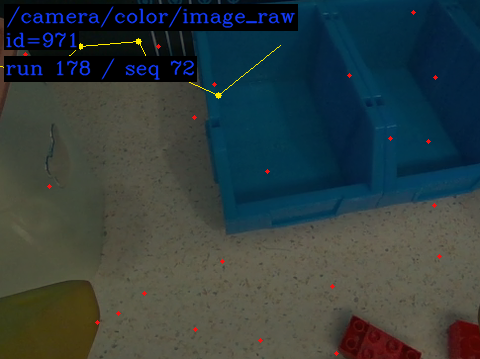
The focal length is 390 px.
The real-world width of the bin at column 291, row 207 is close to 0.15 m.
